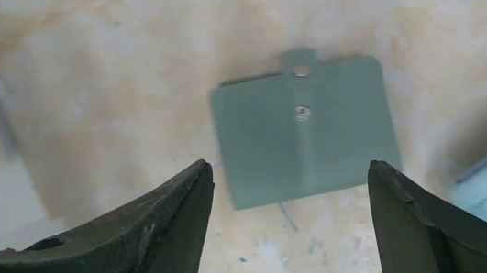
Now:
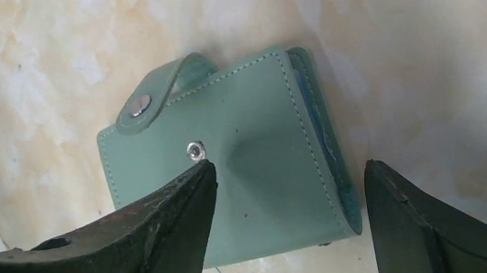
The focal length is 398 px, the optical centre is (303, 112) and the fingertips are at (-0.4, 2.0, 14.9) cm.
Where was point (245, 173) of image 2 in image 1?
[336, 131]
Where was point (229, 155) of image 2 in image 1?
[327, 119]
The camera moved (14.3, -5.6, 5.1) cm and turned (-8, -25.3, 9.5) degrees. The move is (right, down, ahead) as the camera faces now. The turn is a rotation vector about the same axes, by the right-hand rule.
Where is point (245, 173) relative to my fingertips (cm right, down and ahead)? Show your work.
Same point in image 1: (336, 131)
Lens distortion: small
Corrected for the turn = (336, 131) rotated by (8, 25.3, -9.5) degrees = (531, 50)
Shift in x = 531 - 245 = 286 px
Pixels from centre = 531 - 303 = 228 px
Depth = (focal length * move right - pixels from centre * move ahead) / shift = (398 * 14.3 - 228 * 5.1) / 286 = (5691.4 - 1162.8) / 286 = 4528.6 / 286 = 15.8 cm
Right of the camera = (x - centre x) * depth / focal length = (245 - 303) * 15.8 / 398 = -2.3 cm
Down from the camera = (y - centre y) * depth / focal length = (173 - 112) * 15.8 / 398 = 2.4 cm
Offset = (right, down, depth) - fingertips = (-2.3, 2.4, 15.8) - (-0.4, 2.0, 14.9) = (-1.9, 0.4, 0.9) cm
Between the fingers? yes
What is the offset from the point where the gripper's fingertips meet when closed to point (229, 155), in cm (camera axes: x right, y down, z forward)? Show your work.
Same point in image 1: (327, 119)
Lens distortion: small
Corrected for the turn = (327, 119) rotated by (8, 25.3, -9.5) degrees = (518, 39)
Shift in x = 518 - 229 = 289 px
Pixels from centre = 518 - 303 = 215 px
Depth = (focal length * move right - pixels from centre * move ahead) / shift = (398 * 14.3 - 215 * 5.1) / 289 = (5691.4 - 1096.5) / 289 = 4594.9 / 289 = 15.9 cm
Right of the camera = (x - centre x) * depth / focal length = (229 - 303) * 15.9 / 398 = -3.0 cm
Down from the camera = (y - centre y) * depth / focal length = (155 - 112) * 15.9 / 398 = 1.7 cm
Offset = (right, down, depth) - fingertips = (-3.0, 1.7, 15.9) - (-0.4, 2.0, 14.9) = (-2.6, -0.3, 1.0) cm
Between the fingers? maybe
